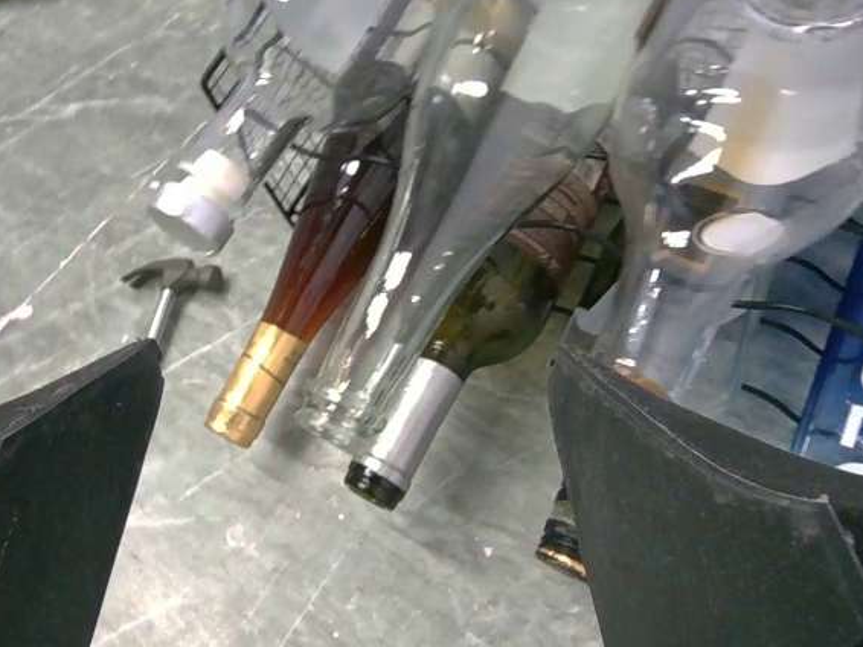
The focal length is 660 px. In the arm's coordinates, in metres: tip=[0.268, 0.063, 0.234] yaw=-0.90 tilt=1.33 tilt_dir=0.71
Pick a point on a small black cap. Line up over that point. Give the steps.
Small black cap: at (369, 486)
Going straight down, the gripper lands at: (448, 501)
Offset right in the picture ≈ -0.029 m
Offset up in the picture ≈ -0.001 m
Picture right, in the arm's axes = (cos(yaw), sin(yaw)) = (cos(-0.90), sin(-0.90)) = (0.622, -0.783)
Picture up, in the arm's axes = (-sin(yaw), cos(yaw)) = (0.783, 0.622)
Move = offset right · picture right + offset up · picture up = -0.029 · (0.622, -0.783) + (-0.001) · (0.783, 0.622) = (-0.019, 0.022) m
Goal = tip + move = (0.268, 0.063) + (-0.019, 0.022) = (0.249, 0.085) m
Distance to move = √((-0.019)² + 0.022²) = 0.029 m
Already lined up (within 0.02 m)? 0.029 ≥ 0.02, so no
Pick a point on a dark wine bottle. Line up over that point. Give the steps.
Dark wine bottle: at (337, 231)
Going straight down, the gripper lands at: (448, 501)
Offset right in the picture ≈ -0.048 m
Offset up in the picture ≈ 0.137 m
Picture right, in the arm's axes = (cos(yaw), sin(yaw)) = (cos(-0.90), sin(-0.90)) = (0.622, -0.783)
Picture up, in the arm's axes = (-sin(yaw), cos(yaw)) = (0.783, 0.622)
Move = offset right · picture right + offset up · picture up = -0.048 · (0.622, -0.783) + 0.137 · (0.783, 0.622) = (0.077, 0.123) m
Goal = tip + move = (0.268, 0.063) + (0.077, 0.123) = (0.345, 0.186) m
Distance to move = √(0.077² + 0.123²) = 0.145 m
Already lined up (within 0.02 m)? 0.145 ≥ 0.02, so no
